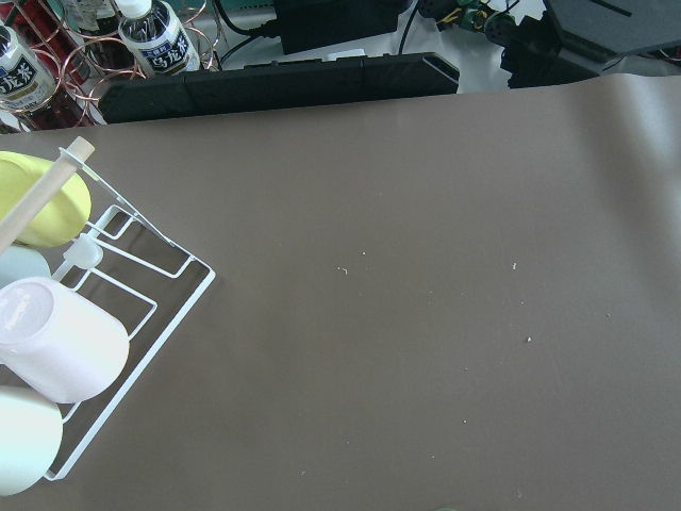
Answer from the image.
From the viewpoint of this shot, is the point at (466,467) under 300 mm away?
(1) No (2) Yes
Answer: (1)
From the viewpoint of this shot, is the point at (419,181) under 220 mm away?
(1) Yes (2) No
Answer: (2)
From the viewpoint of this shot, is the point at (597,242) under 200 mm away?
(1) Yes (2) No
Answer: (2)
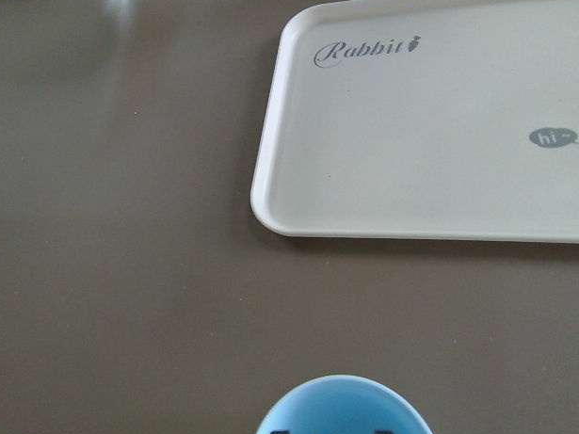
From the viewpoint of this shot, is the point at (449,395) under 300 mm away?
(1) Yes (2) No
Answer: (1)
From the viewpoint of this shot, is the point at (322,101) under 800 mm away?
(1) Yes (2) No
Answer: (1)
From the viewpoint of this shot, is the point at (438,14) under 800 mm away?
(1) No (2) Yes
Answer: (2)
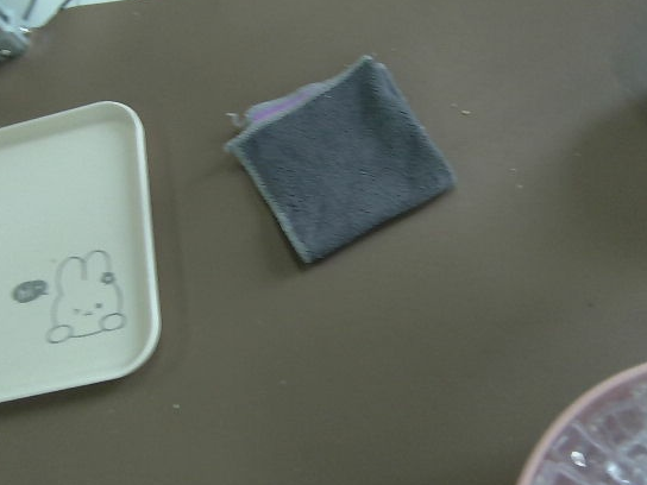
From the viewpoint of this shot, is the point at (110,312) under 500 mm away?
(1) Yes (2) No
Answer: (1)
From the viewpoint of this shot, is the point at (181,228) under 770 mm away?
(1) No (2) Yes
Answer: (2)
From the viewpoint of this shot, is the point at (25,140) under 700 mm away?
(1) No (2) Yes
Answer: (2)
